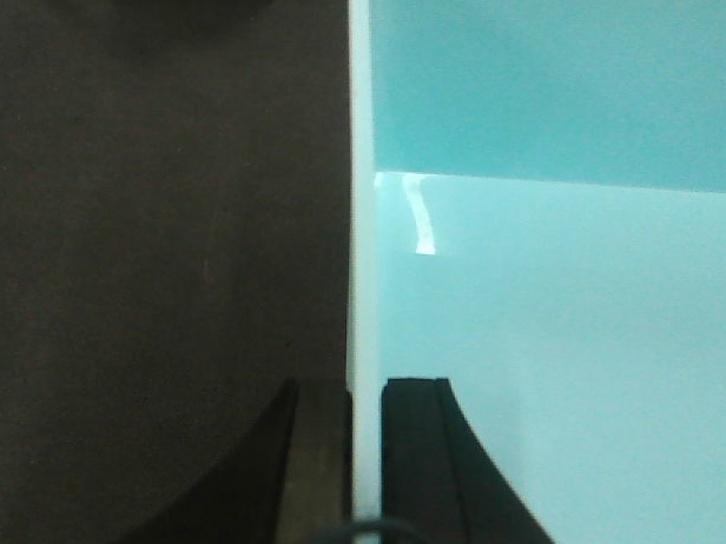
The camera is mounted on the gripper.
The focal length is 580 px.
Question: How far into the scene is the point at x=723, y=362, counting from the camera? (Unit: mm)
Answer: Roughly 215 millimetres.

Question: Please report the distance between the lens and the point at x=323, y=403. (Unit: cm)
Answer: Roughly 9.8 centimetres.

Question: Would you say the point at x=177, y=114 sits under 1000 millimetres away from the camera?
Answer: Yes.

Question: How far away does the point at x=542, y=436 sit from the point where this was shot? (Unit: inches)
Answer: Roughly 8.2 inches.

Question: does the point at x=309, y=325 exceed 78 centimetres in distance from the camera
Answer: No.

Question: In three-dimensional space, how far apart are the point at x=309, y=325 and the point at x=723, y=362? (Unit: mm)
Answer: Roughly 240 millimetres.

